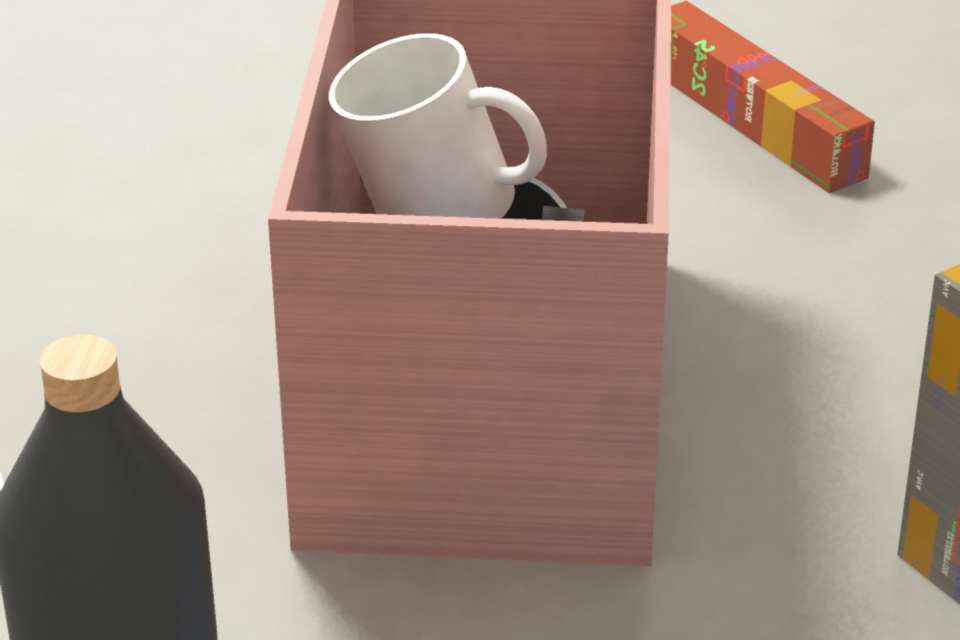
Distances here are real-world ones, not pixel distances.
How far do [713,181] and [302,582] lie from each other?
483mm

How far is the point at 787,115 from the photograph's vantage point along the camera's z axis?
159.6 centimetres

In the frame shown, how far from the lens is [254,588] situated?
4.148ft

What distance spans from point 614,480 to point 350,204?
297mm

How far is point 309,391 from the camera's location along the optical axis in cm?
122.3

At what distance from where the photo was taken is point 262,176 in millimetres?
1607

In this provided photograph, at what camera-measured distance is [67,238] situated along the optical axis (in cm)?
154.5

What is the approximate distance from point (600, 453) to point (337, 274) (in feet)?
0.573

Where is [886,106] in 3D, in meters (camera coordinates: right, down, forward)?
(0.294, -0.154, 1.681)

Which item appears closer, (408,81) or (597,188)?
(408,81)

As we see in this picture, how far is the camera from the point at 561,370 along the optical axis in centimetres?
120.3

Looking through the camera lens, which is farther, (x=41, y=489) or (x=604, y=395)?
(x=604, y=395)

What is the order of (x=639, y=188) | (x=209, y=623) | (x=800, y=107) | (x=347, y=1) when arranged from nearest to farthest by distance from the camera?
(x=209, y=623)
(x=347, y=1)
(x=639, y=188)
(x=800, y=107)

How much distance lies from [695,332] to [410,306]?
0.319 m

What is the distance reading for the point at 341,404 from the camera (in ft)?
4.024

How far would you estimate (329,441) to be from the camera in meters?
1.242

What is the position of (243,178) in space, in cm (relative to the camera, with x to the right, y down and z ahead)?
(-16.3, -9.8, 160.5)

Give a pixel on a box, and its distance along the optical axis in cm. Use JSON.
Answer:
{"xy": [769, 101], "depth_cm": 160.8}
